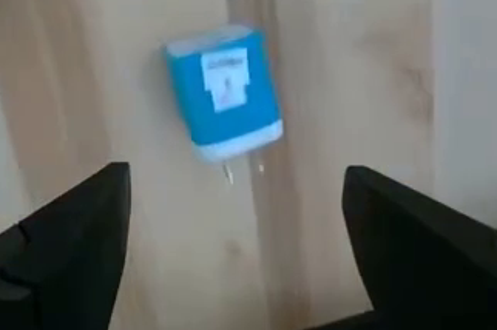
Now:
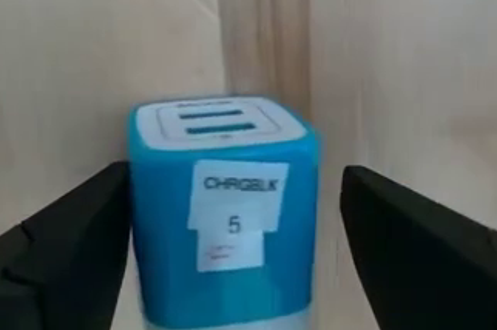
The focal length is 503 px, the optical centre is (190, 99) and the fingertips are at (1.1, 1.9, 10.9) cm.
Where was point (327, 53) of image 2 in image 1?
[285, 1]
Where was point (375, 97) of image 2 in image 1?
[314, 27]
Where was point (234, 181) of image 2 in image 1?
[222, 61]
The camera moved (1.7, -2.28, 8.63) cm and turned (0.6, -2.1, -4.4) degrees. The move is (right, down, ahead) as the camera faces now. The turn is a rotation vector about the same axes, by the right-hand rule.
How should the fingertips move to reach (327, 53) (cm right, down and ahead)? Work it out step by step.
Match in image 1: (285, 1)
Lens distortion: small
Without the rotation = (285, 1) rotated by (-0.6, 2.1, 4.4) degrees = (311, 14)
Shift in y = 14 − 53 = -39 px
Pixels from centre = 14 − 99 = -85 px
Depth = (focal length × move down − pixels from centre × move ahead) ÷ shift = (503 × (-2.28) − (-85) × 8.63) ÷ (-39) = (-1146.84 − (-733.55)) ÷ (-39) = -413.29 ÷ (-39) = 10.6 cm
Right of the camera = (x − centre x) × depth ÷ focal length = (327 − 190) × 10.6 ÷ 503 = 2.9 cm
Down from the camera = (y − centre y) × depth ÷ focal length = (53 − 99) × 10.6 ÷ 503 = -1.0 cm
From the fingertips = (right, down, depth) − fingertips = (2.9, -1.0, 10.6) − (1.1, 1.9, 10.9) = (1.8, -2.9, -0.3) cm
Is that point where the fingertips would close? no
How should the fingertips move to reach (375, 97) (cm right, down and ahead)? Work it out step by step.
Match in image 1: (314, 27)
Lens distortion: small
Without the rotation = (314, 27) rotated by (-0.6, 2.1, 4.4) degrees = (339, 42)
Shift in y = 42 − 97 = -55 px
Pixels from centre = 42 − 99 = -57 px
Depth = (focal length × move down − pixels from centre × move ahead) ÷ shift = (503 × (-2.28) − (-57) × 8.63) ÷ (-55) = (-1146.84 − (-491.91)) ÷ (-55) = -654.93 ÷ (-55) = 11.9 cm
Right of the camera = (x − centre x) × depth ÷ focal length = (375 − 190) × 11.9 ÷ 503 = 4.4 cm
Down from the camera = (y − centre y) × depth ÷ focal length = (97 − 99) × 11.9 ÷ 503 = 0.0 cm
From the fingertips = (right, down, depth) − fingertips = (4.4, 0.0, 11.9) − (1.1, 1.9, 10.9) = (3.3, -1.9, 1.0) cm
Is that point where the fingertips would close? no
